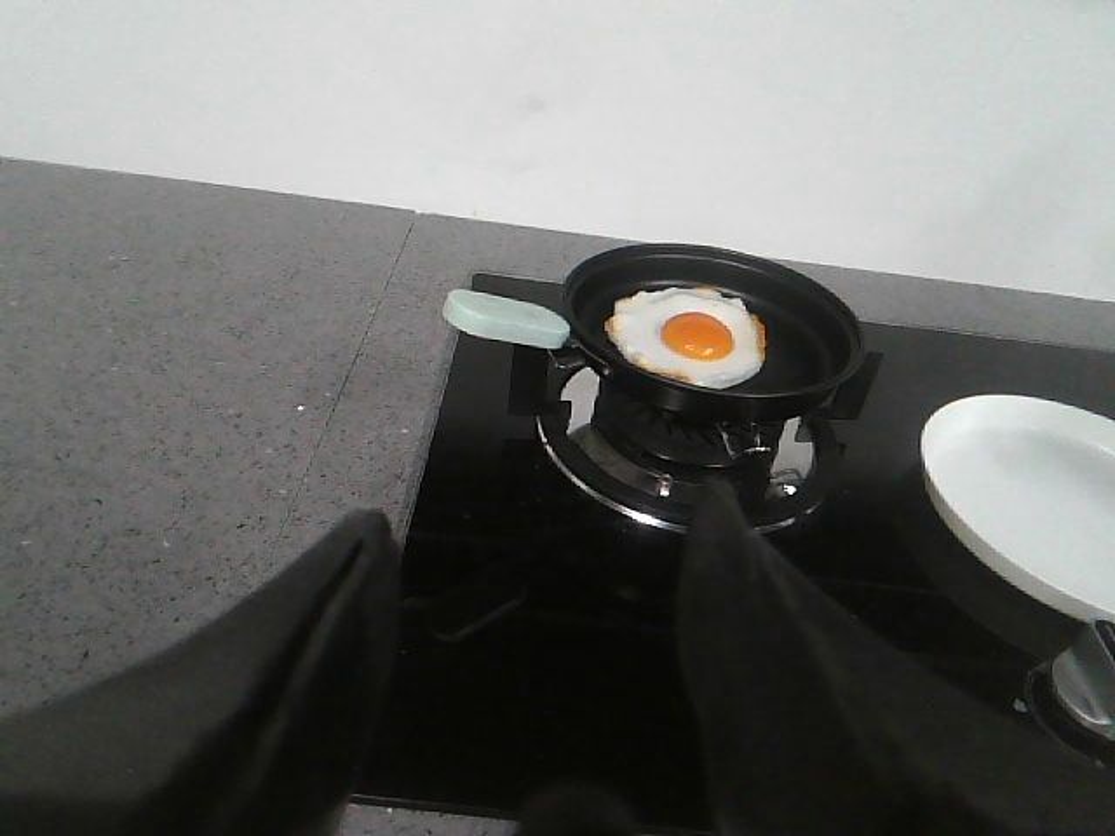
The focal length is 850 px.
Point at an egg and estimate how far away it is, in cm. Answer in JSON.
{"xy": [694, 335], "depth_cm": 46.5}
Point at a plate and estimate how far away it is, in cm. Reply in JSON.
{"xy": [1020, 469], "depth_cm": 52.1}
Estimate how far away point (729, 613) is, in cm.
10.5
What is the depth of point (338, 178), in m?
0.72
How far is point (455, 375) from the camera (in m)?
0.54
